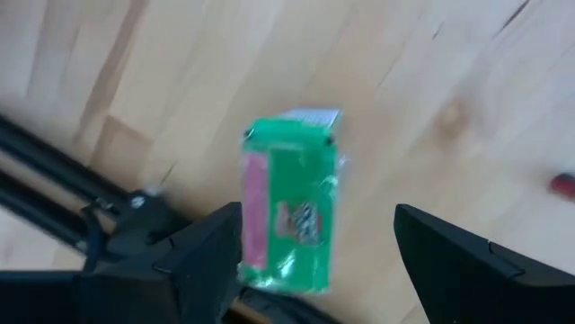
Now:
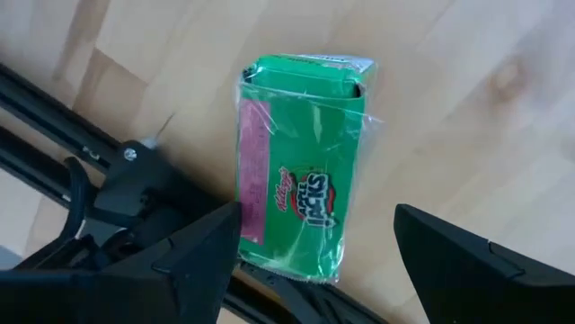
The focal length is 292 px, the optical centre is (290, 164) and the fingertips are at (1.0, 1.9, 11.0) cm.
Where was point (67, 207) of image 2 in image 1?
[83, 254]
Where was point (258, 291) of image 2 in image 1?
[252, 319]
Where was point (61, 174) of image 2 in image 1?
[77, 224]
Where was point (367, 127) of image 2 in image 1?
[339, 166]
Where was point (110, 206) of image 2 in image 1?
[120, 250]
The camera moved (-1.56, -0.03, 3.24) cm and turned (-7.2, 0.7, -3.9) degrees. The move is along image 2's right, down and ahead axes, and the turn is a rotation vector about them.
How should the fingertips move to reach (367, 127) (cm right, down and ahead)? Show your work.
Match in image 1: (339, 166)
Lens distortion: small
Without the rotation = (339, 166) rotated by (7.2, -0.7, 3.9) degrees = (337, 132)
Shift in x = 337 - 367 = -30 px
Pixels from centre = 337 - 290 = 47 px
Depth = (focal length * move right - pixels from centre * move ahead) / shift = (292 * (-1.56) - 47 * 3.24) / (-30) = (-455.52 - 152.28) / (-30) = -607.8 / (-30) = 20.3 cm
Right of the camera = (x - centre x) * depth / focal length = (367 - 290) * 20.3 / 292 = 5.4 cm
Down from the camera = (y - centre y) * depth / focal length = (127 - 164) * 20.3 / 292 = -2.6 cm
From the fingertips = (right, down, depth) - fingertips = (5.4, -2.6, 20.3) - (1.0, 1.9, 11.0) = (4.4, -4.5, 9.3) cm
Would closing now pinch that exact spot? no
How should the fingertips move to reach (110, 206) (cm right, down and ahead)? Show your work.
Match in image 1: (120, 250)
Lens distortion: small
Without the rotation = (120, 250) rotated by (7.2, -0.7, 3.9) degrees = (116, 200)
Shift in x = 116 - 110 = 6 px, too small to triangulate
Depth by eye ≈ 22.2 cm
Right of the camera ≈ -13.9 cm
Down from the camera ≈ 3.2 cm
From the fingertips = (right, down, depth) - fingertips = (-13.9, 3.2, 22.2) - (1.0, 1.9, 11.0) = (-14.9, 1.3, 11.2) cm
Would closing now pinch that exact spot? no
